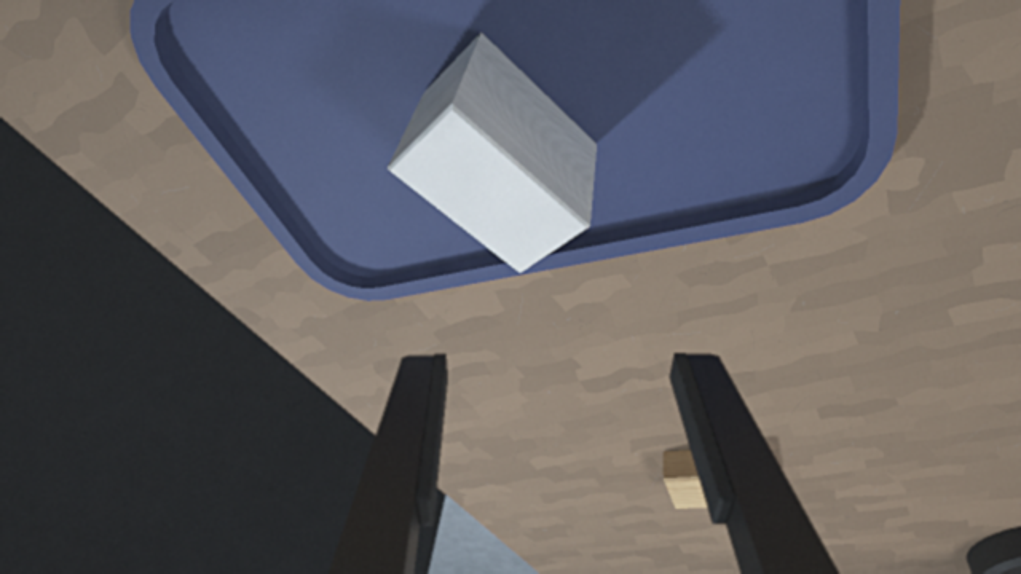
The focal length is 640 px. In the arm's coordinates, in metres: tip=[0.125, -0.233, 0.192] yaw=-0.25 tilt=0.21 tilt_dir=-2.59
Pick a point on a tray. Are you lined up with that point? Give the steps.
Tray: pixel (624, 72)
Spot straight below the gripper: (592, 64)
Error right in the image ≈ 0.011 m
Error up in the image ≈ -0.002 m
Image right, in the arm's axes = (cos(yaw), sin(yaw)) = (cos(-0.25), sin(-0.25)) = (0.969, -0.247)
Image up, in the arm's axes = (-sin(yaw), cos(yaw)) = (0.247, 0.969)
Move = error right × image right + error up × image up = 0.011 × (0.969, -0.247) + (-0.002) × (0.247, 0.969) = (0.010, -0.005) m
Target = tip + move = (0.125, -0.233) + (0.010, -0.005) = (0.135, -0.238) m
Length of the move = √(0.010² + (-0.005)²) = 0.011 m
Lined up (within 0.02 m)? 0.011 < 0.02, so yes
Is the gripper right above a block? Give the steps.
Block: pixel (498, 157)
Spot straight below the gripper: (592, 64)
Error right in the image ≈ -0.024 m
Error up in the image ≈ -0.006 m
Image right, in the arm's axes = (cos(yaw), sin(yaw)) = (cos(-0.25), sin(-0.25)) = (0.969, -0.247)
Image up, in the arm's axes = (-sin(yaw), cos(yaw)) = (0.247, 0.969)
Move = error right × image right + error up × image up = -0.024 × (0.969, -0.247) + (-0.006) × (0.247, 0.969) = (-0.025, 0.000) m
Target = tip + move = (0.125, -0.233) + (-0.025, 0.000) = (0.100, -0.233) m
Length of the move = √((-0.025)² + 0.000²) = 0.025 m
Lined up (within 0.02 m)? 0.025 ≥ 0.02, so no
